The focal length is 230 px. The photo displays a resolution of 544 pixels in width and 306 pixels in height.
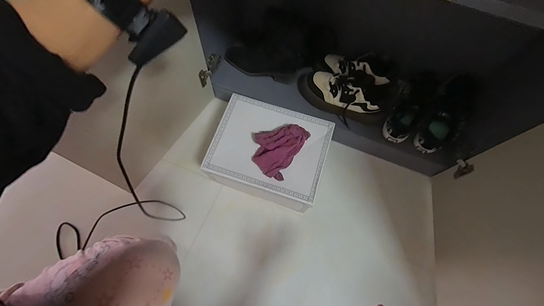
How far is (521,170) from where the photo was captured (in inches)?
22.10

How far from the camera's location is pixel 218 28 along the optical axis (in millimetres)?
673

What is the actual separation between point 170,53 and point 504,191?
85.5 cm

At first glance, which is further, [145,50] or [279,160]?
[279,160]

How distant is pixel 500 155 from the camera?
61.3cm

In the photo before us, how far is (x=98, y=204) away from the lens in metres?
0.68

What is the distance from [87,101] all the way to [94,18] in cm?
21.7

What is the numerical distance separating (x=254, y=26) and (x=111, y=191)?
0.66 meters

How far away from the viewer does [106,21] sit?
0.759 feet

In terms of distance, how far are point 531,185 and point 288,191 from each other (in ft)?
1.81

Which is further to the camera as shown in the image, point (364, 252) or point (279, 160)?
point (364, 252)

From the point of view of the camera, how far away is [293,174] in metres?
0.59

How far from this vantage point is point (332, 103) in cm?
69.5

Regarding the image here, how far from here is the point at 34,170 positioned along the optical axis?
0.55m

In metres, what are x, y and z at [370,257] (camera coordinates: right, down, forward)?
(0.279, 0.295, 0.661)

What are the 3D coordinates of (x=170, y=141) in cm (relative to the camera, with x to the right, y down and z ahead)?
(-31.1, -3.4, 71.6)

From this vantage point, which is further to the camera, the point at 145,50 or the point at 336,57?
the point at 336,57

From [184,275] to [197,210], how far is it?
0.17 metres

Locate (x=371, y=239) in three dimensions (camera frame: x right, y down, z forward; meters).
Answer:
(0.292, 0.253, 0.686)

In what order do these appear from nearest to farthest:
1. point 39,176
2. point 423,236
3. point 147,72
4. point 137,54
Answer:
point 137,54 < point 147,72 < point 39,176 < point 423,236

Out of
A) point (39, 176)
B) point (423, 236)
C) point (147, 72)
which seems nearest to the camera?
point (147, 72)

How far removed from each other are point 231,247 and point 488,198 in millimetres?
669

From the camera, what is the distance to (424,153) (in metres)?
0.69
